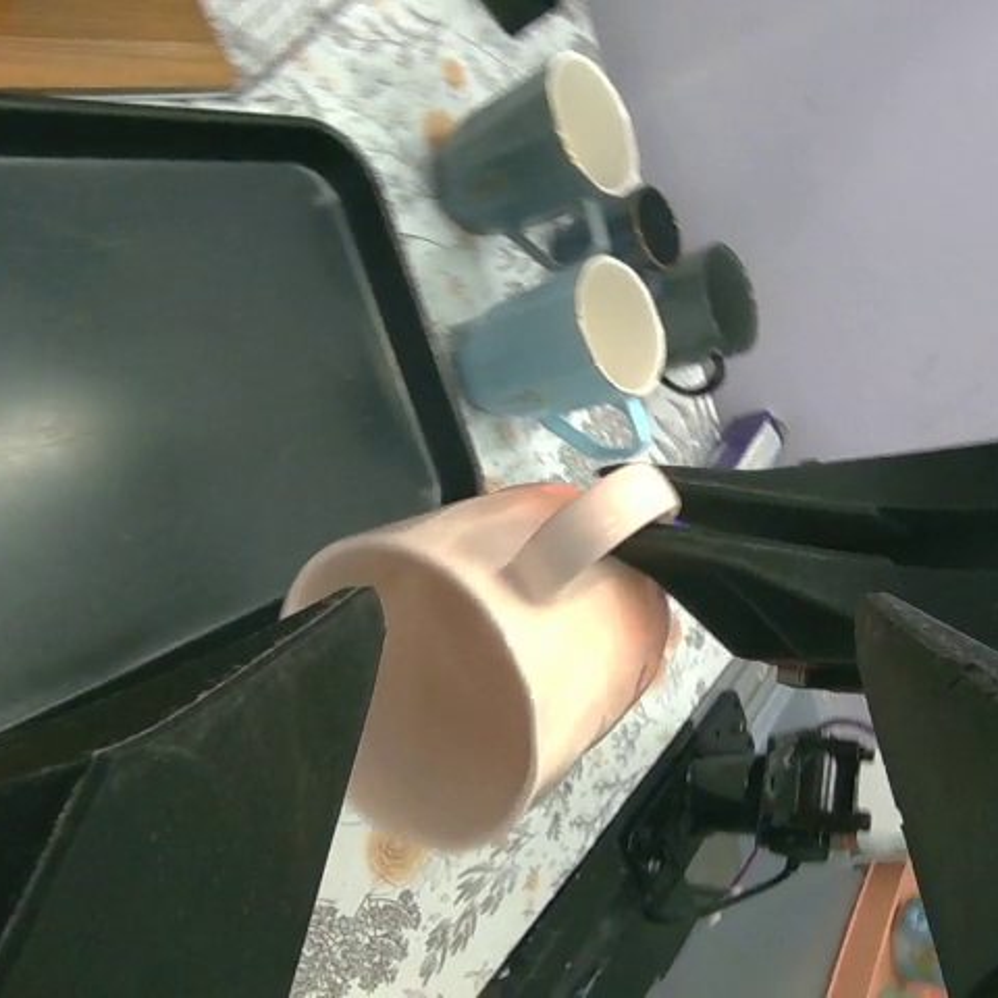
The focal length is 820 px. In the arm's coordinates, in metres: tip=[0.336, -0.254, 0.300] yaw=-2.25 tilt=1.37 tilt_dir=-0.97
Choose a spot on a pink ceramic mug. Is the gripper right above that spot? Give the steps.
Pink ceramic mug: at (527, 639)
Spot straight below the gripper: (13, 693)
Error right in the image ~ 0.028 m
Error up in the image ~ 0.002 m
Image right, in the arm's axes = (cos(yaw), sin(yaw)) = (cos(-2.25), sin(-2.25)) = (-0.628, -0.778)
Image up, in the arm's axes = (-sin(yaw), cos(yaw)) = (0.778, -0.628)
Move = error right * image right + error up * image up = 0.028 * (-0.628, -0.778) + 0.002 * (0.778, -0.628) = (-0.016, -0.023) m
Goal = tip + move = (0.336, -0.254) + (-0.016, -0.023) = (0.320, -0.277) m
Length of the move = sqrt((-0.016)**2 + (-0.023)**2) = 0.028 m
Lined up (within 0.02 m)? 0.028 >= 0.02, so no
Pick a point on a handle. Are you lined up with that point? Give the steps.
Handle: at (628, 500)
Spot straight below the gripper: (13, 693)
Error right in the image ~ 0.035 m
Error up in the image ~ 0.035 m
Image right, in the arm's axes = (cos(yaw), sin(yaw)) = (cos(-2.25), sin(-2.25)) = (-0.628, -0.778)
Image up, in the arm's axes = (-sin(yaw), cos(yaw)) = (0.778, -0.628)
Move = error right * image right + error up * image up = 0.035 * (-0.628, -0.778) + 0.035 * (0.778, -0.628) = (0.005, -0.049) m
Goal = tip + move = (0.336, -0.254) + (0.005, -0.049) = (0.341, -0.303) m
Length of the move = sqrt(0.005**2 + (-0.049)**2) = 0.049 m
Lined up (within 0.02 m)? 0.049 >= 0.02, so no
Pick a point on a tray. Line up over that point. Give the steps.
Tray: at (213, 396)
Spot straight below the gripper: (13, 693)
Error right in the image ~ 0.049 m
Error up in the image ~ 0.142 m
Image right, in the arm's axes = (cos(yaw), sin(yaw)) = (cos(-2.25), sin(-2.25)) = (-0.628, -0.778)
Image up, in the arm's axes = (-sin(yaw), cos(yaw)) = (0.778, -0.628)
Move = error right * image right + error up * image up = 0.049 * (-0.628, -0.778) + 0.142 * (0.778, -0.628) = (0.080, -0.127) m
Goal = tip + move = (0.336, -0.254) + (0.080, -0.127) = (0.416, -0.381) m
Length of the move = sqrt(0.080**2 + (-0.127)**2) = 0.150 m
Lined up before the move (within 0.02 m)? 0.150 >= 0.02, so no
